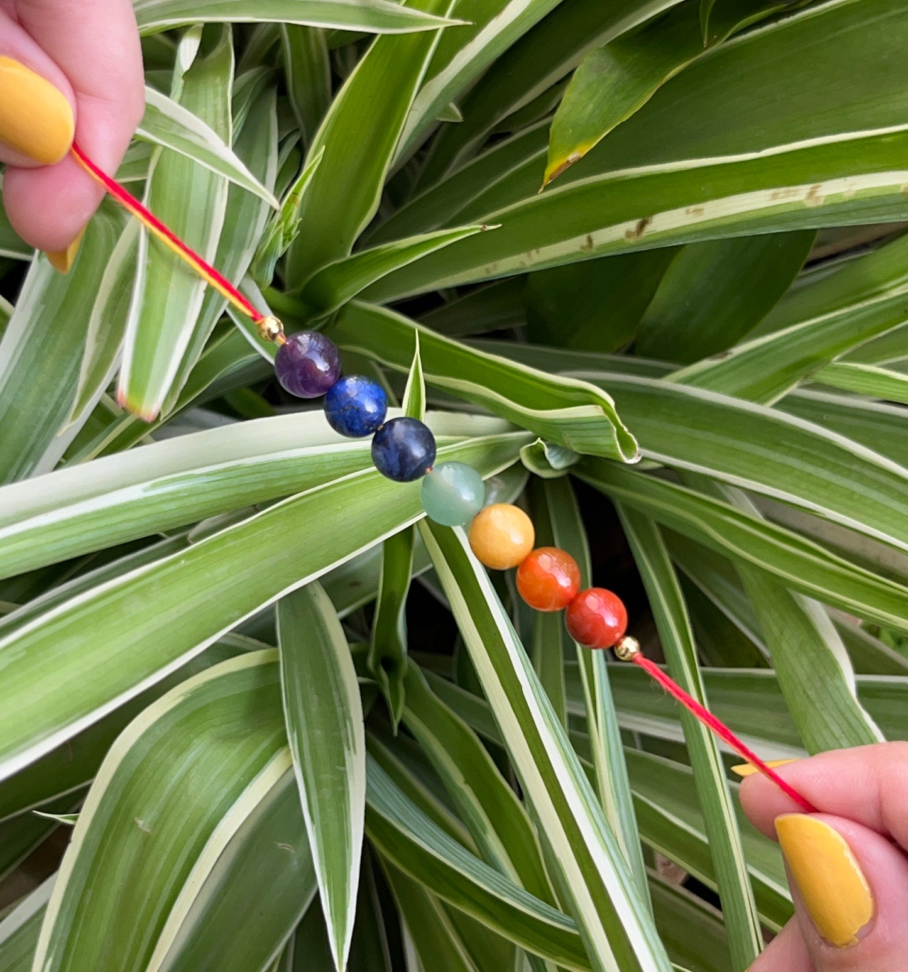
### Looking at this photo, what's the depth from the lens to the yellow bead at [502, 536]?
Approx. 13.6 cm.

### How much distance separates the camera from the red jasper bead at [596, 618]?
Approx. 13.6 cm.

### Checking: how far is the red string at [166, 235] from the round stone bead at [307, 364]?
Approx. 2.2 cm.

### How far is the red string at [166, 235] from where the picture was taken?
Approx. 12.3 cm.

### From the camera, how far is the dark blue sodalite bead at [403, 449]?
Approx. 12.3 cm.

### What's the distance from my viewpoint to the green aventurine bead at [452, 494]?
Approx. 13.1 cm.

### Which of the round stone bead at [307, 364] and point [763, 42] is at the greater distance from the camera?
Point [763, 42].

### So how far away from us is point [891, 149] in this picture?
Approx. 13.1 cm.

